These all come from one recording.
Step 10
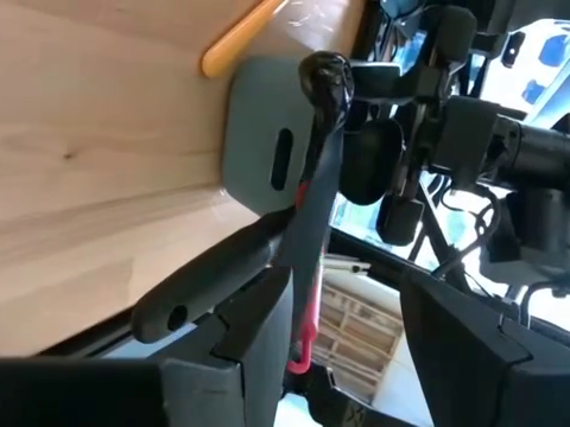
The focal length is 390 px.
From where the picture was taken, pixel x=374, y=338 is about 314 cm away.
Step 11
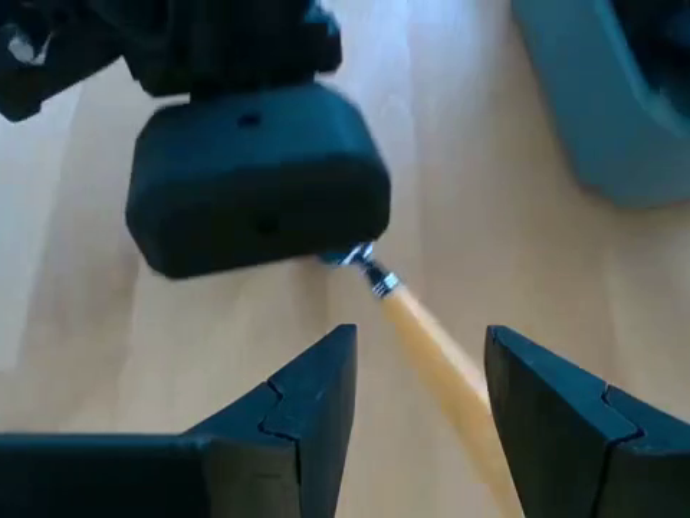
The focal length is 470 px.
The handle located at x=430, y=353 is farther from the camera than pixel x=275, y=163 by 11 cm.
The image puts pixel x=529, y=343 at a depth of 9 cm.
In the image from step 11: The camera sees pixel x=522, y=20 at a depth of 28 cm.
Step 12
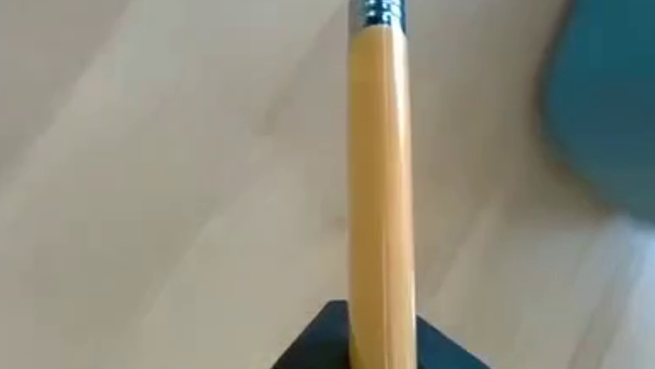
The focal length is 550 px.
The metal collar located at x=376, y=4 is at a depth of 9 cm.
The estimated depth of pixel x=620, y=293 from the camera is 28 cm.
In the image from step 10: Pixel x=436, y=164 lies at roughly 26 cm from the camera.
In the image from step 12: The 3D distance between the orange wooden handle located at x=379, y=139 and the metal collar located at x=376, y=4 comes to 2 cm.
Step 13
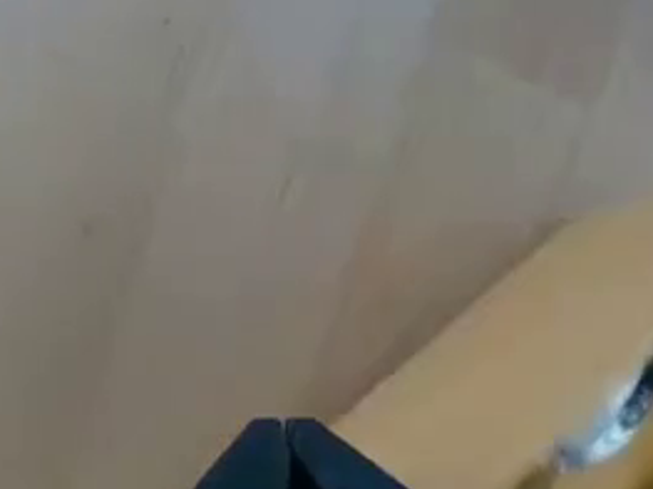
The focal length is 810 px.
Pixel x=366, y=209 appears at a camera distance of 19 cm.
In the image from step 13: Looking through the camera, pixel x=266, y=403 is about 19 cm away.
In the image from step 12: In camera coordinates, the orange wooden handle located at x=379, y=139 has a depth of 8 cm.
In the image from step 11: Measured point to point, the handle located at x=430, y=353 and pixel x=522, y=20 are 21 cm apart.
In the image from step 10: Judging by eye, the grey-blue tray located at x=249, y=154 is 29 cm from the camera.
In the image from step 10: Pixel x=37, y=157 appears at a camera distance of 19 cm.
